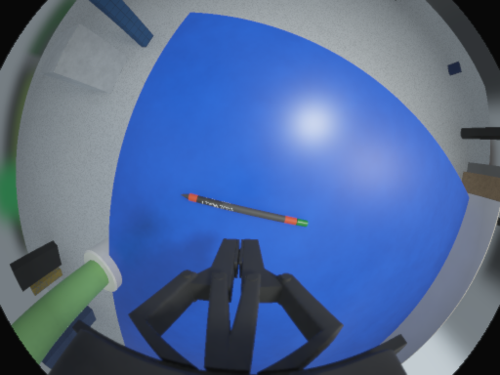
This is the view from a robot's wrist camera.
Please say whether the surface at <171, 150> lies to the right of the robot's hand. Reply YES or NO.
NO.
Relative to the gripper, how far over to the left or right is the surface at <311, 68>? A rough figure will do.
8 cm right.
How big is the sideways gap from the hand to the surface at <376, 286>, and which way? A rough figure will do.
23 cm right.
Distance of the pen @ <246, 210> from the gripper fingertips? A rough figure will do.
About 7 cm.
